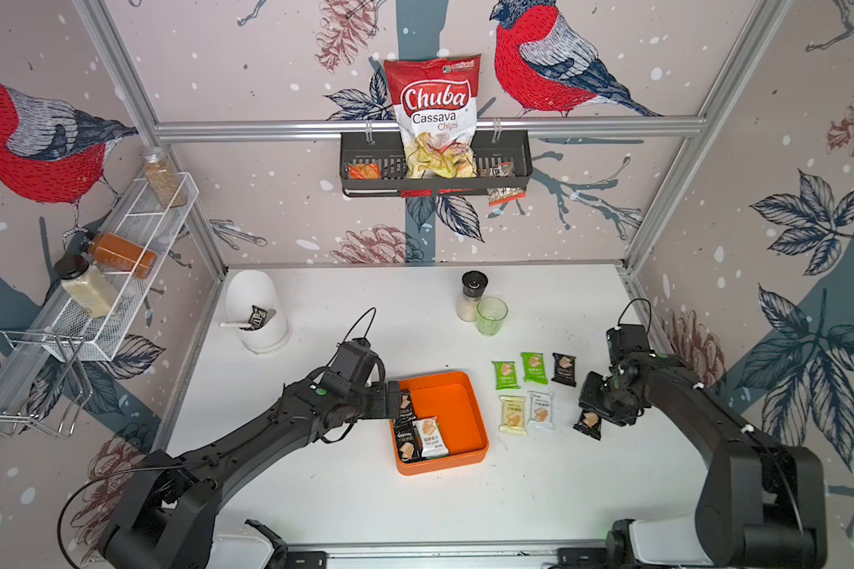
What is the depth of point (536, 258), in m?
1.264
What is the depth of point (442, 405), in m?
0.938
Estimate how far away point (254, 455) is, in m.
0.646
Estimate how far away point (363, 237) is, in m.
1.216
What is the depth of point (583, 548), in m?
0.766
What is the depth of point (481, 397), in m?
0.969
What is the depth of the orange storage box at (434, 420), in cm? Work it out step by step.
Opposite edges: (390, 428), (479, 413)
Actual span ≈ 19.8 cm
Apparent span = √((479 - 390)² + (428 - 413)²) = 90 px
Focal length ≈ 430 px
Distance from the camera = focal length × actual span / apparent span = 430 × 19.8 / 90 = 94.6 cm
